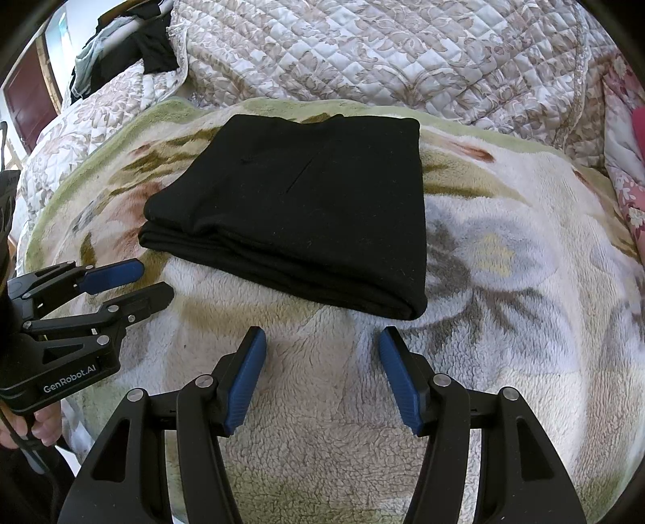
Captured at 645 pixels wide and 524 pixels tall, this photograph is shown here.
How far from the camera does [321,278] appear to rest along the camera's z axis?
123 millimetres

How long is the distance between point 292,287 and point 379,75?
36.6 cm

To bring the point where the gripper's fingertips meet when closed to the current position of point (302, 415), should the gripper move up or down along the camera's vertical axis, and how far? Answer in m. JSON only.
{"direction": "down", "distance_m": 0.030}

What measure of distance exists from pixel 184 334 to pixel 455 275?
0.168 metres

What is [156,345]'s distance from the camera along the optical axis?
0.125 meters

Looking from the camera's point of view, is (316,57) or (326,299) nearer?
(326,299)

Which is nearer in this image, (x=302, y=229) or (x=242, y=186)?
(x=302, y=229)

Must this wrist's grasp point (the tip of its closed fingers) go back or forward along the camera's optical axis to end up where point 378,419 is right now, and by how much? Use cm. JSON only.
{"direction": "back", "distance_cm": 3.3}

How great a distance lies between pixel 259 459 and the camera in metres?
0.088

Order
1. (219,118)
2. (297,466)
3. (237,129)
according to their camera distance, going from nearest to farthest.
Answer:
(297,466), (237,129), (219,118)

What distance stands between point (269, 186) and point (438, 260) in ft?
0.403

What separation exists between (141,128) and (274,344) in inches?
18.97

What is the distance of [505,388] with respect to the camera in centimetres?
6.2

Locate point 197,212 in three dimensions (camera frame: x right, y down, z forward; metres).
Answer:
(-0.082, -0.038, 0.147)

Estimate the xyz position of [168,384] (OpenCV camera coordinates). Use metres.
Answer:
(-0.086, 0.064, 0.110)

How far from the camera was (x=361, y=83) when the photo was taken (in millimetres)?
311

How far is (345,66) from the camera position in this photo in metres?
0.299

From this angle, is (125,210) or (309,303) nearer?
(309,303)

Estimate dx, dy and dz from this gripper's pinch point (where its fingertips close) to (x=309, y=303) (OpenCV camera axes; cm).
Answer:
(-0.7, -1.8, 0.6)

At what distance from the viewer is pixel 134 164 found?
0.261 meters

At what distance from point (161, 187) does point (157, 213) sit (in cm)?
14.6

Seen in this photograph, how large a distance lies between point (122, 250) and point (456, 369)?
29.6cm

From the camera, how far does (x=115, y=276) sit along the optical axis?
0.469 feet

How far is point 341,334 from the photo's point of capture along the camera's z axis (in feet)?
0.405

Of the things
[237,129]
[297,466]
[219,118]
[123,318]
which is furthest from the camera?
[219,118]

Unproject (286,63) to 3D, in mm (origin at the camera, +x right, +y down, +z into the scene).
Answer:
(-60, -364, 320)

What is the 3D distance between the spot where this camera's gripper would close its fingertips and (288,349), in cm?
2.0
